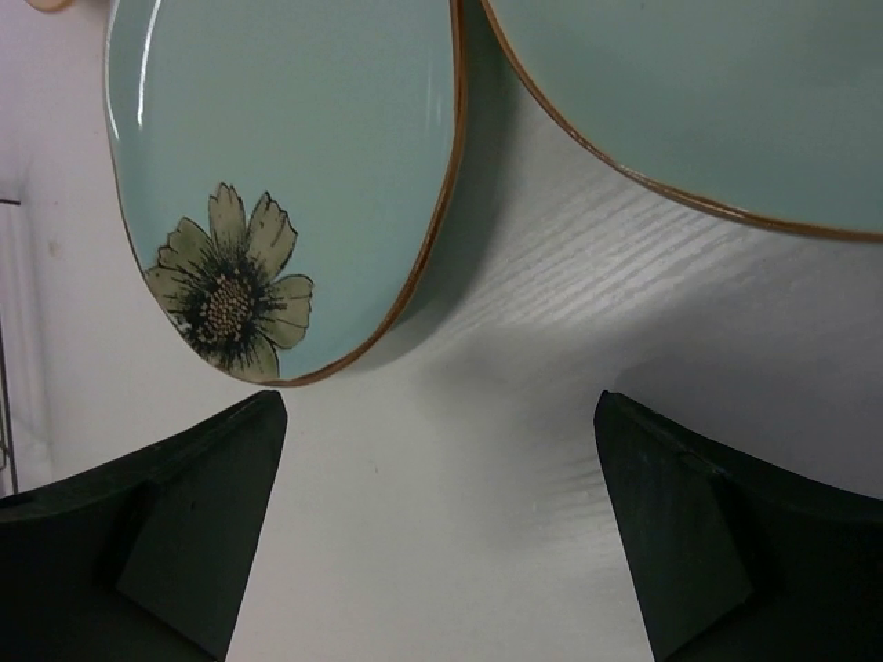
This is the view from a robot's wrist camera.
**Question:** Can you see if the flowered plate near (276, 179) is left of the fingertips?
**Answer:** yes

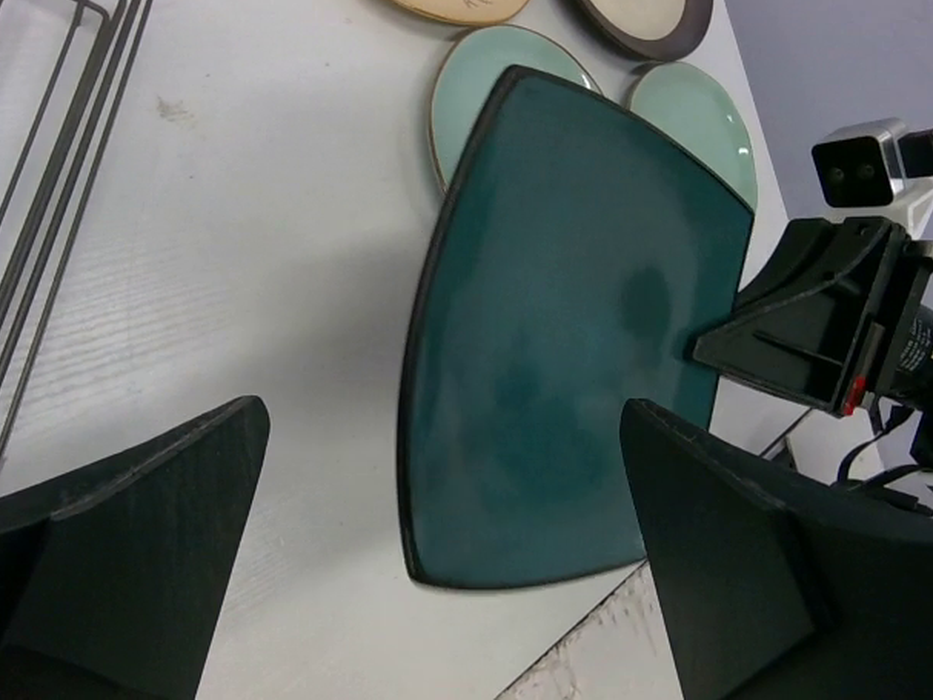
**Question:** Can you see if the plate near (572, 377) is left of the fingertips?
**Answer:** no

